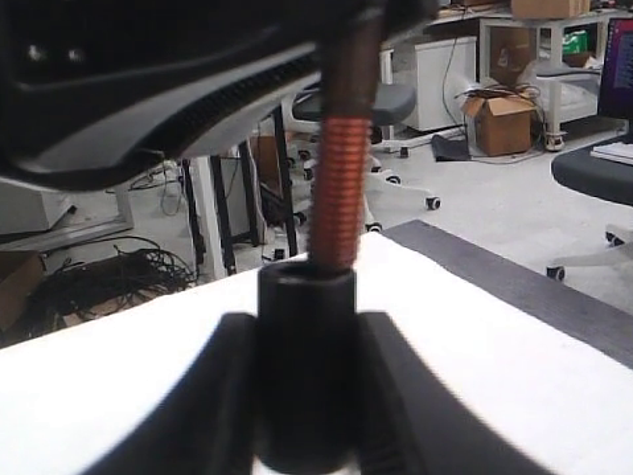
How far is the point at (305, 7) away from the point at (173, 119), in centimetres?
I get 3.8 centimetres.
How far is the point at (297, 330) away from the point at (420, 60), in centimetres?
I get 348.0 centimetres.
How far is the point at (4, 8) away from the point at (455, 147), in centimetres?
I get 340.5 centimetres.
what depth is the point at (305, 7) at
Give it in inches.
3.8 inches from the camera.
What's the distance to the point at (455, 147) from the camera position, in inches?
Its depth is about 133.6 inches.
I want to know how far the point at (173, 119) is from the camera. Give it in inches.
Roughly 4.8 inches.
